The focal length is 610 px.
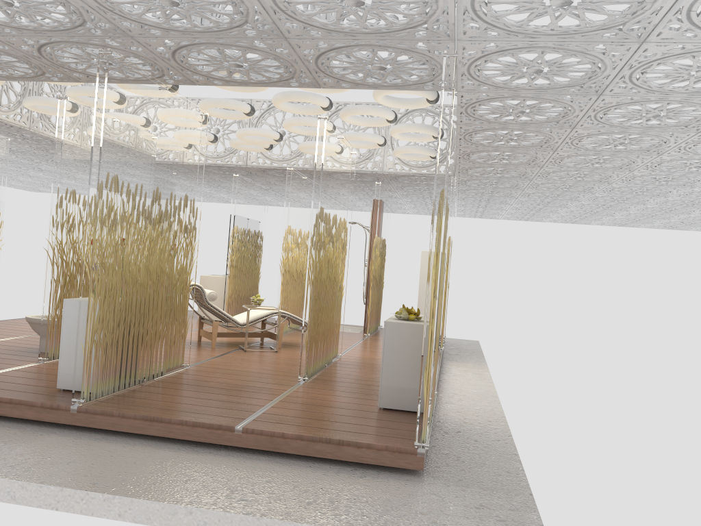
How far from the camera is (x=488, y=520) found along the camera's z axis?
3.30 metres

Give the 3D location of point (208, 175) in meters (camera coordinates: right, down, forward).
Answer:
(-2.92, -1.79, 12.46)

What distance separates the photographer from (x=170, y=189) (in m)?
5.50

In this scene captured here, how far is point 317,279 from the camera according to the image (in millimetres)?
6016

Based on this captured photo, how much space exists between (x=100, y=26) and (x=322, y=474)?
3601mm

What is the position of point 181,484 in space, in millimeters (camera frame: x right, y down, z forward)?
(-972, 1271, 3484)

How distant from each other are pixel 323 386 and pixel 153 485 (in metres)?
2.48

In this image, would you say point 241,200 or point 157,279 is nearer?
point 157,279

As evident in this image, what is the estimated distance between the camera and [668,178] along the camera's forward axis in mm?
8977

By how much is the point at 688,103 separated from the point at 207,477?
4963 mm

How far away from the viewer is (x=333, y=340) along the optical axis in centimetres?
705

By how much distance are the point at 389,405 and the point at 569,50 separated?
9.90ft

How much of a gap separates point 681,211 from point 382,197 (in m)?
6.55

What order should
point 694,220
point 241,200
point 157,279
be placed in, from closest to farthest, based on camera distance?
point 157,279 < point 241,200 < point 694,220

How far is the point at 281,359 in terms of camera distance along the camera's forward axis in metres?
7.18

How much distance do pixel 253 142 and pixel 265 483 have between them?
6.92 metres

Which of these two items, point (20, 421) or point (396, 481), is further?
point (20, 421)

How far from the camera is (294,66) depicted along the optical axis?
5.10 metres

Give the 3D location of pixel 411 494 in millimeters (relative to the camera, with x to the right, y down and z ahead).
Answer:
(364, 1371, 3604)

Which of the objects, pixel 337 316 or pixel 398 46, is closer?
pixel 398 46

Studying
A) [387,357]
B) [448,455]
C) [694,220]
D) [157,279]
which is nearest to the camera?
[448,455]

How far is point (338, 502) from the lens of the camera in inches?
134

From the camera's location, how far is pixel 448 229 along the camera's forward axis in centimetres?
526
